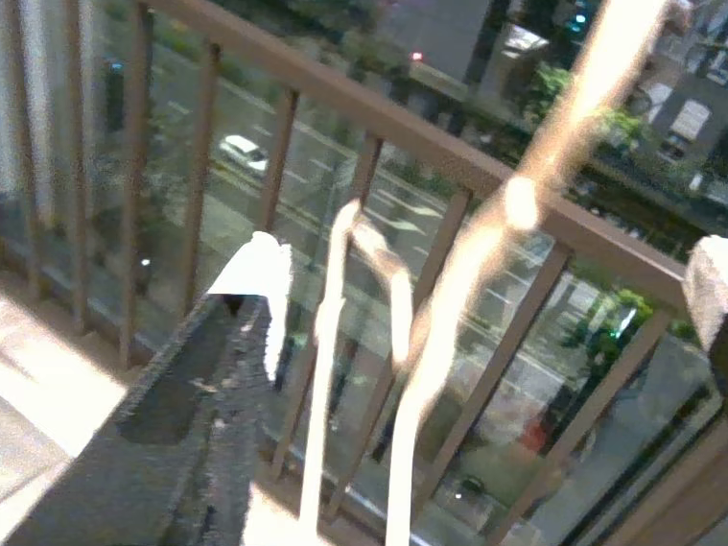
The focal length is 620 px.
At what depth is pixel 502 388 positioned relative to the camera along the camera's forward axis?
797 millimetres

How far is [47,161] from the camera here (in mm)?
1183

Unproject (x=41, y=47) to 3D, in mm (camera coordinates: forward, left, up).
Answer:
(1037, 502, 355)

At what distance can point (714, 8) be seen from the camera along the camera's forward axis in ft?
1.68

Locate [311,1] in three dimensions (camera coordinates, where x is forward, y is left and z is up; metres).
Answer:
(0.744, 0.061, 0.320)

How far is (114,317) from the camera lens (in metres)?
1.30

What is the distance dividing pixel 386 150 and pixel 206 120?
285 millimetres

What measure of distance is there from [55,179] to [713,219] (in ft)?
3.59

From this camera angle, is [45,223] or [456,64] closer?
[456,64]

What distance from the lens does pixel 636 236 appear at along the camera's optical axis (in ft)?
2.08

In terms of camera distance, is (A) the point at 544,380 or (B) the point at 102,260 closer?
(A) the point at 544,380

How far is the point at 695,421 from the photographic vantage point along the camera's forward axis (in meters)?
0.66

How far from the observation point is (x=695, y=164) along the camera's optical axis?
0.57m

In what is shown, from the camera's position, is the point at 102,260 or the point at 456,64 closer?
the point at 456,64

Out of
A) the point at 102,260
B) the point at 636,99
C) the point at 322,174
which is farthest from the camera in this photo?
the point at 102,260

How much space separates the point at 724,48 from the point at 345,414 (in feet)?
2.48

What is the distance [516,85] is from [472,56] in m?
0.06

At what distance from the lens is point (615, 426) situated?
72.4 cm

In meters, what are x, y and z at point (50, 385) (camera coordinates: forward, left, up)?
(1.299, 0.614, -0.222)

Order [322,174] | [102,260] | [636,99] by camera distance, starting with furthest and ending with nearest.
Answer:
[102,260], [322,174], [636,99]

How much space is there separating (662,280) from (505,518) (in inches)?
19.30

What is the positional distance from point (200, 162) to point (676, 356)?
2.260 feet

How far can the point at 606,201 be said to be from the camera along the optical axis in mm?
634
